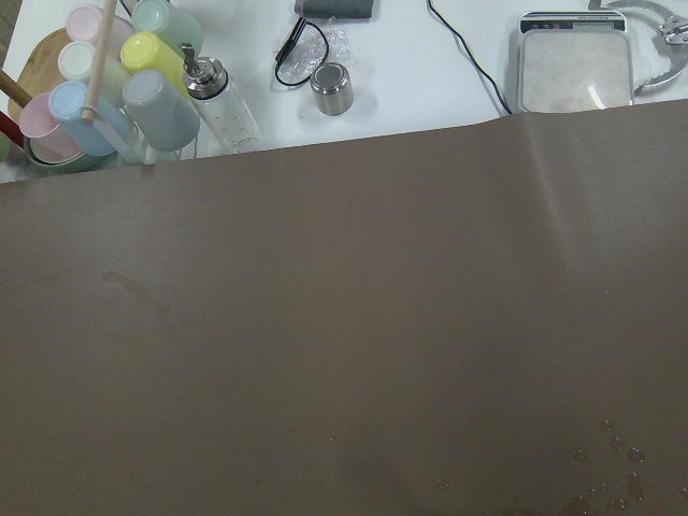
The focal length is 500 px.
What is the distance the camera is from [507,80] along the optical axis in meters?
0.71

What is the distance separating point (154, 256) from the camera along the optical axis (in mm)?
580

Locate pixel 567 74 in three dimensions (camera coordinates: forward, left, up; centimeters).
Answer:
(66.0, -29.4, 24.6)

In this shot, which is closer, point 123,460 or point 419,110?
point 123,460

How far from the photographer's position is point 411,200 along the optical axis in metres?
0.55

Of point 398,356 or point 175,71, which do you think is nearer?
point 398,356

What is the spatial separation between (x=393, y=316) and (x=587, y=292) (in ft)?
0.62

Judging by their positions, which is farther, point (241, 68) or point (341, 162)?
point (241, 68)

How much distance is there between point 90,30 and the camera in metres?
0.65

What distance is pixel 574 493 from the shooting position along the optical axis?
42.8 centimetres

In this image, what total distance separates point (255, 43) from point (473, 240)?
52.7cm

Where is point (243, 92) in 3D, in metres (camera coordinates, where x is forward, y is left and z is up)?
(0.784, 0.159, 0.264)

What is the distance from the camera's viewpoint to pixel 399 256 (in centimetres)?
53.2

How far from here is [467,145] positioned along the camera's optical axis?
1.861ft

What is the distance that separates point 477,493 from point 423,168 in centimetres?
33.6

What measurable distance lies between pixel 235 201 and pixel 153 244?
109mm

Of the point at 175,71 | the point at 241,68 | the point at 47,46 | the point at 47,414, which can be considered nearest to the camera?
the point at 47,414

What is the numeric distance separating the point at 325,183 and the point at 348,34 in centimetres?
34.6

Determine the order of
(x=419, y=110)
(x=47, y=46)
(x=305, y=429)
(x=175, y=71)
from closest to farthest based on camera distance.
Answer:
(x=305, y=429) → (x=175, y=71) → (x=419, y=110) → (x=47, y=46)

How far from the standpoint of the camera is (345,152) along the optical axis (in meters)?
0.59

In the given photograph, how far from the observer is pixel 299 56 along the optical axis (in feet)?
2.58

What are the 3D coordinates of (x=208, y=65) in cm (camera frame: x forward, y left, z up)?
(58.2, 15.9, 22.8)

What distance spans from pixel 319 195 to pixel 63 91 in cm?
34.7
